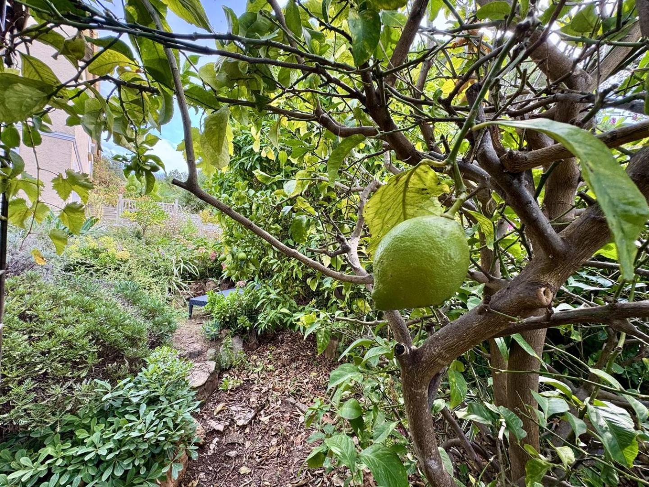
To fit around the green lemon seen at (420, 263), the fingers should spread 7cm.
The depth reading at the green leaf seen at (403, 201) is 29cm.
